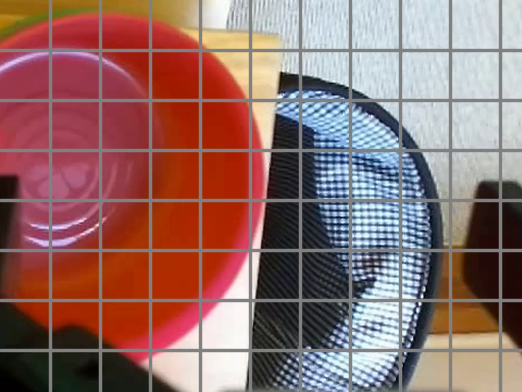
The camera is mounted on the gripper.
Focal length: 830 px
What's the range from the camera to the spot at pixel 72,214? about 30.5cm
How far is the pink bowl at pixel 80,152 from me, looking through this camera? about 29.9cm
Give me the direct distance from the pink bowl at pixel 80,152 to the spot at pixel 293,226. about 51.3cm
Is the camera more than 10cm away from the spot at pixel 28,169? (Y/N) Y
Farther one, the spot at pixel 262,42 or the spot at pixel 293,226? the spot at pixel 293,226
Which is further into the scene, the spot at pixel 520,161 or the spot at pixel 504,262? the spot at pixel 520,161
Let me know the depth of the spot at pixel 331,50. about 122.0cm
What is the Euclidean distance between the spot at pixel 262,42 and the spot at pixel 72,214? about 10.0cm
